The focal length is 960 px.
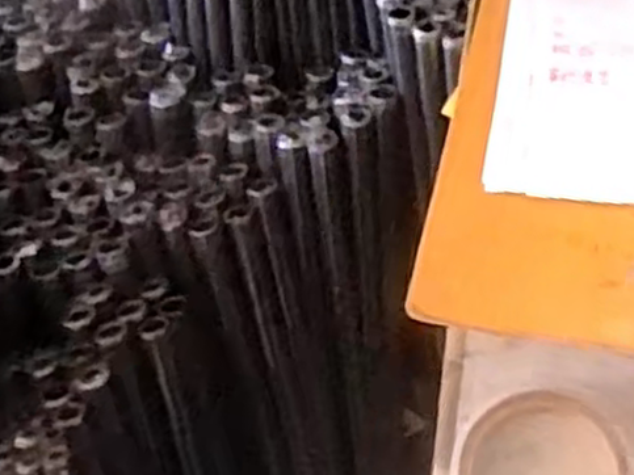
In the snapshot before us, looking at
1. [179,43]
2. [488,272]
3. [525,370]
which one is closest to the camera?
[488,272]

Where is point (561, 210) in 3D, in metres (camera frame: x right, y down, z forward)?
(0.127, -0.014, 0.490)

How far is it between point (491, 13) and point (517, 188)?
131 mm

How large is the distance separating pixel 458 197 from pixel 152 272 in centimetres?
32.9

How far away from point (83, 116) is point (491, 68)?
392 millimetres

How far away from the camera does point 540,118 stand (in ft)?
1.687

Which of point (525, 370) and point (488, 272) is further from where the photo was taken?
point (525, 370)

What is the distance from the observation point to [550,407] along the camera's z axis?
539 mm

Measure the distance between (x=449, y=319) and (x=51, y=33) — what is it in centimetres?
51.2

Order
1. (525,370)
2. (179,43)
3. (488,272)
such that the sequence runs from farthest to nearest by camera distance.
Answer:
1. (179,43)
2. (525,370)
3. (488,272)

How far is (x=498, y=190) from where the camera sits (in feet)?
1.631

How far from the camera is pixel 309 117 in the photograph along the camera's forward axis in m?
0.763

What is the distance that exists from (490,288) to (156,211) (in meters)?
0.349

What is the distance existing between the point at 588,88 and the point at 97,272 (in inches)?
15.65

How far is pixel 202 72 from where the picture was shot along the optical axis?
2.683ft

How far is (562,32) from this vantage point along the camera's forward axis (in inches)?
21.11

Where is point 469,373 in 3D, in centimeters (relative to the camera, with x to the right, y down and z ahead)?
(9.0, 7.9, 57.4)

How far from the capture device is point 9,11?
0.856m

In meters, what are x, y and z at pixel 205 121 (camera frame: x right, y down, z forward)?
(-0.090, -0.095, 0.791)

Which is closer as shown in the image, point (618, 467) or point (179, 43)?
point (618, 467)

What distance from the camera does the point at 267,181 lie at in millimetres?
770

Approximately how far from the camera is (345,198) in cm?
77.9
